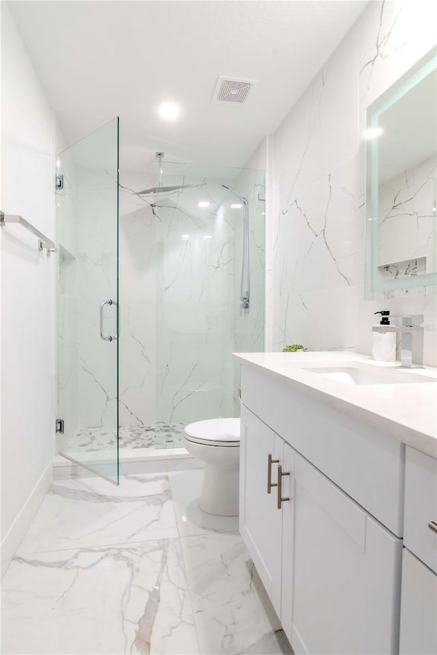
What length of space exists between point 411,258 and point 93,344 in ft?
5.88

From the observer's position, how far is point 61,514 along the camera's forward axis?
6.58 feet

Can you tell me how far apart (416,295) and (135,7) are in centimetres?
164

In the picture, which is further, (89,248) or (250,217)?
(250,217)

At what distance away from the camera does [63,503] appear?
2.13 m

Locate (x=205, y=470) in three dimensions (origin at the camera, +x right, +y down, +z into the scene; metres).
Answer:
(-0.07, 0.75, 2.05)

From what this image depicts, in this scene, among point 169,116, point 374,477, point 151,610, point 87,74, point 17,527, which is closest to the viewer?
point 374,477

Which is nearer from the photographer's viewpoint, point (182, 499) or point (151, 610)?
point (151, 610)

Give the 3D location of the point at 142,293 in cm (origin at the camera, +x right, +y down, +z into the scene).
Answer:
(-69, -31, 356)

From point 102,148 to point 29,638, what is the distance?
2191 millimetres

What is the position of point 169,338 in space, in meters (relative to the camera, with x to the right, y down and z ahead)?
(-0.36, 0.08, 2.91)

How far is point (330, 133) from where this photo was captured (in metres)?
1.93

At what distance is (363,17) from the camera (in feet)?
5.45

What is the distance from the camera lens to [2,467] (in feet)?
5.24

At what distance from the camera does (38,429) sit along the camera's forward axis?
2.14 m

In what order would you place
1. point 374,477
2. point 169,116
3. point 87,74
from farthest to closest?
point 169,116 → point 87,74 → point 374,477

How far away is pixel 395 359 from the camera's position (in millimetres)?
1424

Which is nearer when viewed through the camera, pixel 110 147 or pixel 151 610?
pixel 151 610

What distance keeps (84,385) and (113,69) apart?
5.87 feet

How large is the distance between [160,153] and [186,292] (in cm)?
111

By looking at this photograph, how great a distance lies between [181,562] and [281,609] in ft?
2.02

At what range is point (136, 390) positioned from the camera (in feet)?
11.6

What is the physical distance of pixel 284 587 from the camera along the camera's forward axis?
3.50 ft
